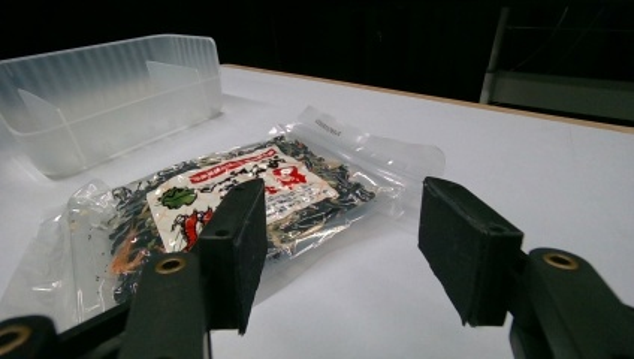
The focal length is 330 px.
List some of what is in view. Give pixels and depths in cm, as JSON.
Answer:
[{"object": "container", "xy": [103, 96], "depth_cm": 42.7}]

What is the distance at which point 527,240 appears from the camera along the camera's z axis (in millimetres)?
209

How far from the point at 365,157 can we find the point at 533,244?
0.158m

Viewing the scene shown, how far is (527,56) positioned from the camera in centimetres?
167.1

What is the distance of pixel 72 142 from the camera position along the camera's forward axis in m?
0.304

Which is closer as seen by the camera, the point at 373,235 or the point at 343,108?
the point at 373,235

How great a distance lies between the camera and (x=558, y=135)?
332 millimetres

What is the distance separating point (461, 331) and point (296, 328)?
8.1cm

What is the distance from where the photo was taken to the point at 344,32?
1.590m

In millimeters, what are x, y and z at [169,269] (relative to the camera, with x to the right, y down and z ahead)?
(-29, 18, 64)

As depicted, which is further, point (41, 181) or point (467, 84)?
point (467, 84)

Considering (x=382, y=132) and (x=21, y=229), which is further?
(x=382, y=132)

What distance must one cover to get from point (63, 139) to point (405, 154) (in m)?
0.319

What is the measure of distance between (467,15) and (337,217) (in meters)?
1.993

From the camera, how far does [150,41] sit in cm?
45.2

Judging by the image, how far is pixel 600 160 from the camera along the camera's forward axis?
287mm

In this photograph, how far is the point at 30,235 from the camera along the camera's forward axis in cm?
24.3

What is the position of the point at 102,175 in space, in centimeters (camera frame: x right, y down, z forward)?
(-20.9, -0.3, 31.5)
